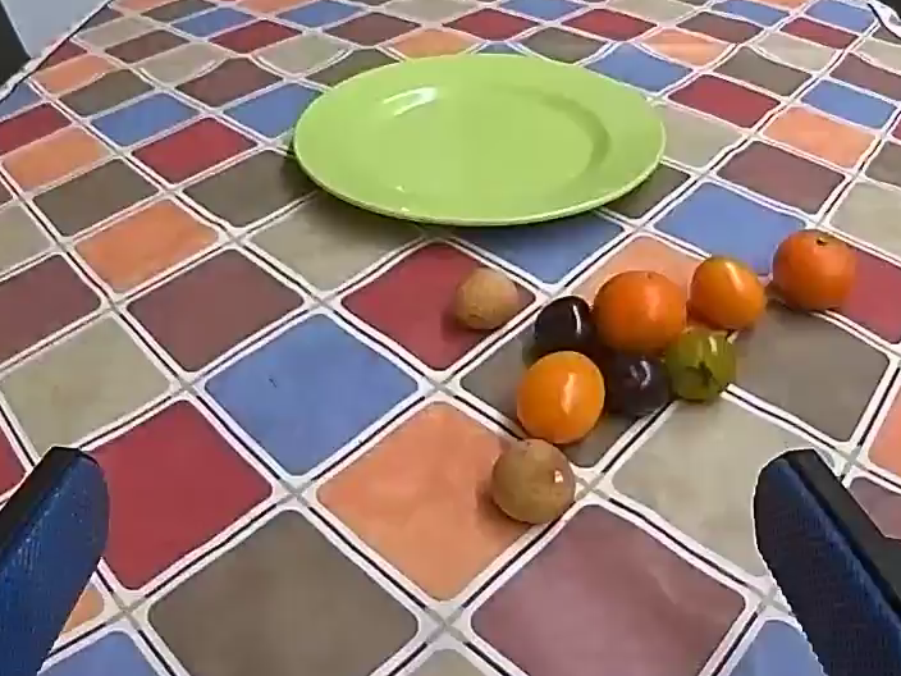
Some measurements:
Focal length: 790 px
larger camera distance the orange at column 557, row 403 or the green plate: The green plate
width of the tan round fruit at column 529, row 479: 28 mm
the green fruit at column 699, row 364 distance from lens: 290 mm
